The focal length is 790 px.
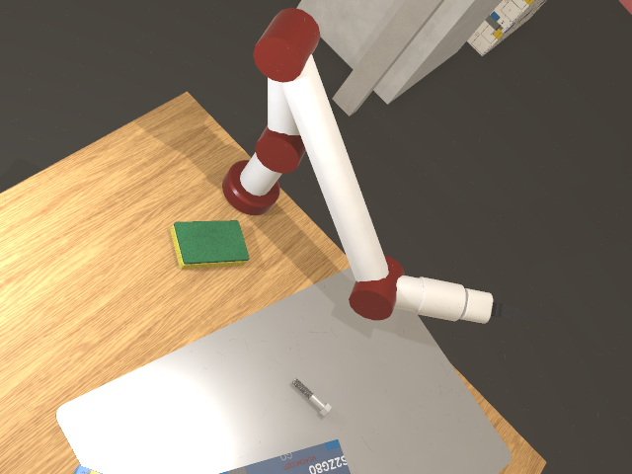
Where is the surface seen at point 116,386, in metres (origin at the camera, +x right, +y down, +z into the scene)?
(-0.275, 0.206, 1.084)

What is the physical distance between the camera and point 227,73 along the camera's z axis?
2.464m

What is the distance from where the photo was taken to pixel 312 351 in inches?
49.74

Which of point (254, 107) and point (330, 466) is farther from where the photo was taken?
point (254, 107)

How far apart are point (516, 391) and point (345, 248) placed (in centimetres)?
131.0

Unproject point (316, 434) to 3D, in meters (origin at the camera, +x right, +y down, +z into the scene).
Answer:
(0.001, 0.297, 1.191)

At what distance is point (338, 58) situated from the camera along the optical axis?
275.4cm

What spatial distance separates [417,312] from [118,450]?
20.53 inches

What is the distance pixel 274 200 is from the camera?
1.343 m

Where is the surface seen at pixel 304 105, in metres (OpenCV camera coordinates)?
(-0.016, -0.189, 1.131)

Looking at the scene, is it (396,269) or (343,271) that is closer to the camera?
(396,269)

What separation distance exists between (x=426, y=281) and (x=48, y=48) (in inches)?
55.88

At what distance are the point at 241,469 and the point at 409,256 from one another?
146.0 centimetres

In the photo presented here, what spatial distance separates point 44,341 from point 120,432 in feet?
0.530

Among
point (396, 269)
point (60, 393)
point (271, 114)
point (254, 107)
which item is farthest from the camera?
point (254, 107)

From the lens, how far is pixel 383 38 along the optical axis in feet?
7.849

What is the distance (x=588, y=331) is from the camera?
103.67 inches

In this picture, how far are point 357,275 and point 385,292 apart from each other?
53mm

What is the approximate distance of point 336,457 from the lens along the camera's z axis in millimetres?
1114

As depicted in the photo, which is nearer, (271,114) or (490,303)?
(271,114)

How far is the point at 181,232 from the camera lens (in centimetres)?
123.4

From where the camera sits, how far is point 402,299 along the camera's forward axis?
1274mm

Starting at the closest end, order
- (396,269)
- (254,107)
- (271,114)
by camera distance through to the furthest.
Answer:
1. (271,114)
2. (396,269)
3. (254,107)
